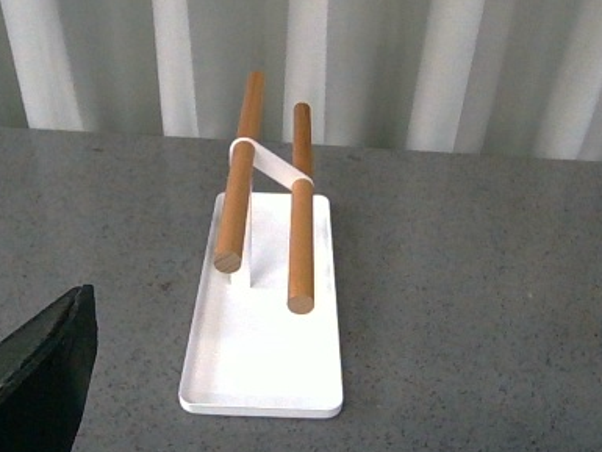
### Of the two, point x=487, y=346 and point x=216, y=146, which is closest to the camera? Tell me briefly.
Point x=487, y=346 is the nearer one.

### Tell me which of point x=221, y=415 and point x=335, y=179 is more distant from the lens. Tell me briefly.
It's point x=335, y=179.

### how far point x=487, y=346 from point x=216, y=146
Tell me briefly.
It comes to 37.7 cm.

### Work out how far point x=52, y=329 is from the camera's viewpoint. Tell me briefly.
About 8.6 cm.

